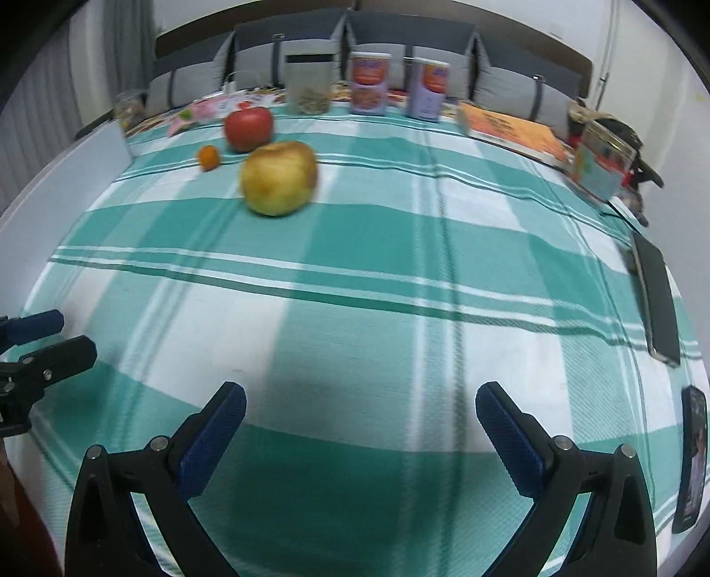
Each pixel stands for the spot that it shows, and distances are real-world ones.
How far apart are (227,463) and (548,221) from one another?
0.34m

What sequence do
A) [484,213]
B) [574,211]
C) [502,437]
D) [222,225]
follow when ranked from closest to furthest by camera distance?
1. [502,437]
2. [222,225]
3. [484,213]
4. [574,211]

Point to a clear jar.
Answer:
(308, 84)

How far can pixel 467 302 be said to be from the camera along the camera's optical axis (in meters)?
0.16

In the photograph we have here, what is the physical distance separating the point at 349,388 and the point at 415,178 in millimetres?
216

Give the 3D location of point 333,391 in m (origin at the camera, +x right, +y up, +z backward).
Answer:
(-0.013, -0.042, -0.128)

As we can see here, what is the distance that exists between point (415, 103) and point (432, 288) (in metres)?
0.39

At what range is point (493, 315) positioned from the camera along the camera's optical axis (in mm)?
158

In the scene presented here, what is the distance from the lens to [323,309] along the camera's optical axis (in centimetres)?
15.5

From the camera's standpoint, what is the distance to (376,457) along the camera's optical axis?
0.361ft

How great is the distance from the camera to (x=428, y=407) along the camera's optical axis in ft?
0.41

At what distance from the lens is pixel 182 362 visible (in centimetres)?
13.0

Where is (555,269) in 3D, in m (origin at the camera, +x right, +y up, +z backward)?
(0.167, 0.030, -0.187)

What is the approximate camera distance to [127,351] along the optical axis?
12.8 centimetres

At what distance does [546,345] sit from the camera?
0.15m

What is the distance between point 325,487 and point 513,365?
0.12 m

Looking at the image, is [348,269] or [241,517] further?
[348,269]

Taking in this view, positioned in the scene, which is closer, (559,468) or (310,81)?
(559,468)
